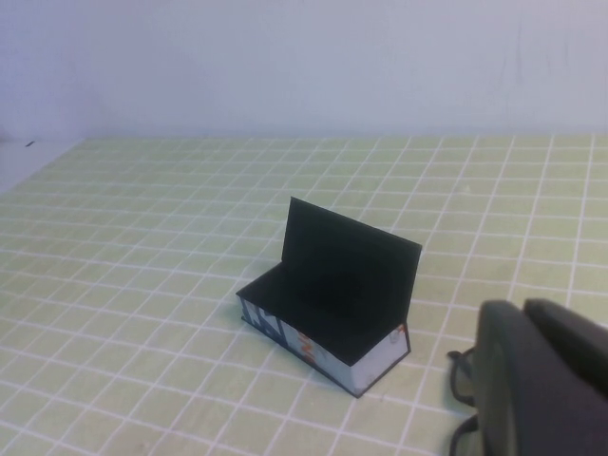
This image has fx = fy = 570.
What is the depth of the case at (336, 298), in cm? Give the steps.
Real span: about 13.8 cm
Edge pixels: (302, 358), (376, 229)
Span in the image = sqrt((376 - 302)^2 + (358 - 229)^2) = 149 px
Depth = focal length * real span / span in the image = 570 * 13.8 / 149 = 52.8 cm
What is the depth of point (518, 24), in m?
0.721
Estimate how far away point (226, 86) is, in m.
0.992
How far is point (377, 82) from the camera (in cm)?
86.0
